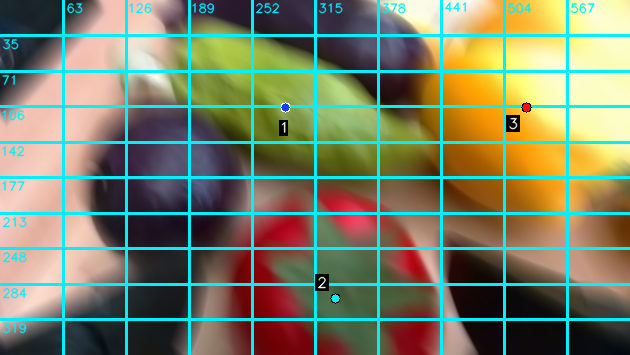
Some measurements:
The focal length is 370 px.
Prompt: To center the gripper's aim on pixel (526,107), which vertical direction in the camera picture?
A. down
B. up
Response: B

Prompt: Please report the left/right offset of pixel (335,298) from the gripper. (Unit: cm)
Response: Right: 0.3 cm.

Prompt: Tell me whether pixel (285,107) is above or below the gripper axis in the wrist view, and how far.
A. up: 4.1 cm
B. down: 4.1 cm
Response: A

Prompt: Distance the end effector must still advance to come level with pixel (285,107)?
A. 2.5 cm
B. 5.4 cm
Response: B

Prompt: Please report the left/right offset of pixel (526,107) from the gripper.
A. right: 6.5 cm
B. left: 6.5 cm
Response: A

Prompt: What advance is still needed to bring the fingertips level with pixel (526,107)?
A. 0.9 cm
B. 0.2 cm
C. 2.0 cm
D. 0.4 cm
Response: C

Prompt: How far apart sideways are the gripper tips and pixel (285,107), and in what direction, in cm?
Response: Left: 0.9 cm.

